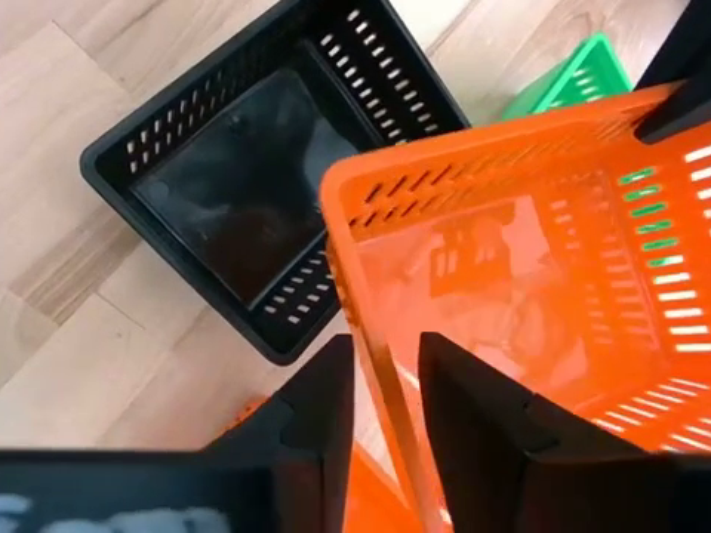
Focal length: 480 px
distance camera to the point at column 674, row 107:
0.142 metres.
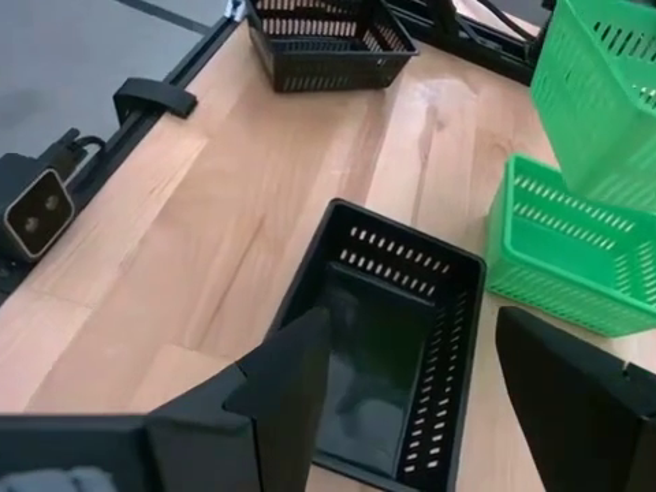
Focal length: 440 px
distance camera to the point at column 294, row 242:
0.334 metres.
